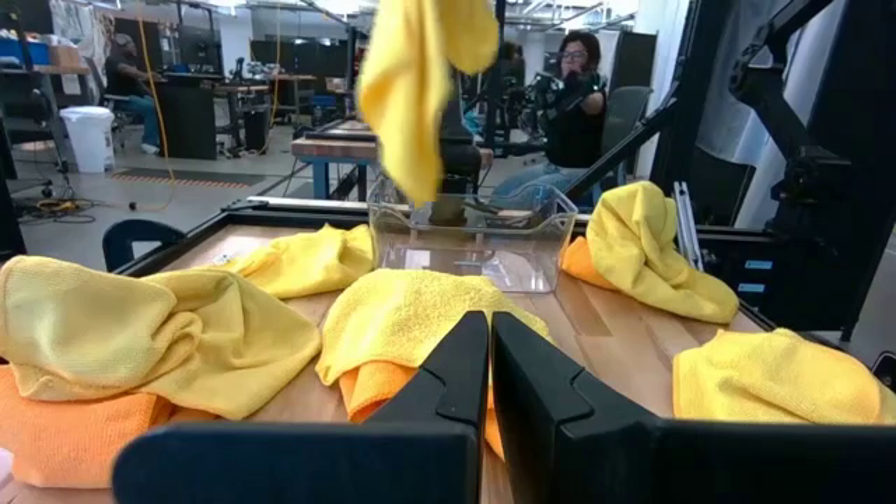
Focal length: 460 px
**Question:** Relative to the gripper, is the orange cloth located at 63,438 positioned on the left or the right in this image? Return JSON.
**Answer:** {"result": "left"}

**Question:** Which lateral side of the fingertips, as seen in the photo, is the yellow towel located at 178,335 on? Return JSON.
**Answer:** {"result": "left"}

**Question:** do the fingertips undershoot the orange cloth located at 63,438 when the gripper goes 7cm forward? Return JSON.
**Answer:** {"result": true}

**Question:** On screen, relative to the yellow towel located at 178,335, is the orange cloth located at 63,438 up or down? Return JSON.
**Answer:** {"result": "down"}

